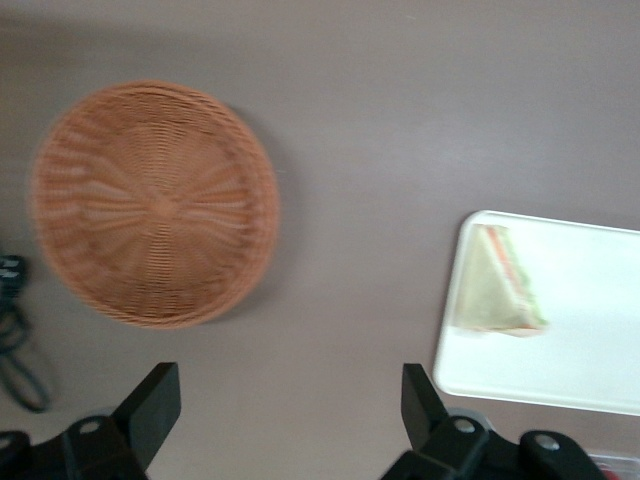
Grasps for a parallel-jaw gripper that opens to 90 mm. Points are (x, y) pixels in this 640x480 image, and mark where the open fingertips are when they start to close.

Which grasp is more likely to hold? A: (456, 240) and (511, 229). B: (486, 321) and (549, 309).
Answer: B

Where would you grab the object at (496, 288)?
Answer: [[505, 347], [540, 282]]

